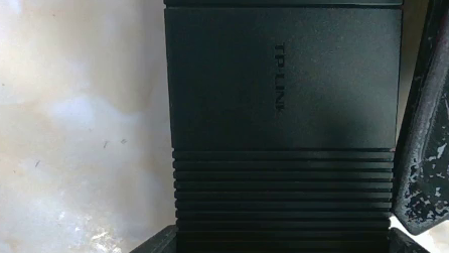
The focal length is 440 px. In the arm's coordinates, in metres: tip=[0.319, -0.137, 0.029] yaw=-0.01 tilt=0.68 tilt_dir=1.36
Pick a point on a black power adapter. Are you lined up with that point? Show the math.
Black power adapter: at (285, 9)
Going straight down, the gripper lands at: (281, 240)
Gap right in the image ≈ -0.002 m
Gap up in the image ≈ 0.072 m
Image right, in the arm's axes = (cos(yaw), sin(yaw)) = (cos(-0.01), sin(-0.01)) = (1.000, -0.010)
Image up, in the arm's axes = (-sin(yaw), cos(yaw)) = (0.010, 1.000)
Move = gap right × image right + gap up × image up = -0.002 × (1.000, -0.010) + 0.072 × (0.010, 1.000) = (-0.001, 0.072) m
Target = tip + move = (0.319, -0.137) + (-0.001, 0.072) = (0.318, -0.065) m
Distance to move = √((-0.001)² + 0.072²) = 0.072 m
Lined up (within 0.02 m)? 0.072 ≥ 0.02, so no
